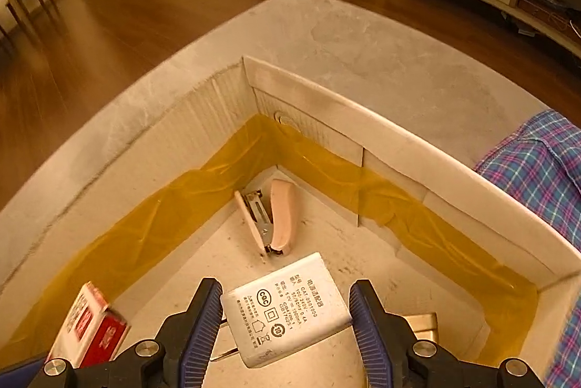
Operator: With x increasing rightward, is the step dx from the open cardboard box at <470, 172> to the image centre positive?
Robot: no
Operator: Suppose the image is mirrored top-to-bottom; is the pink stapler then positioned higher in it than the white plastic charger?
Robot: no
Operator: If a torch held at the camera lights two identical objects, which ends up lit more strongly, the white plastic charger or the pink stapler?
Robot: the white plastic charger
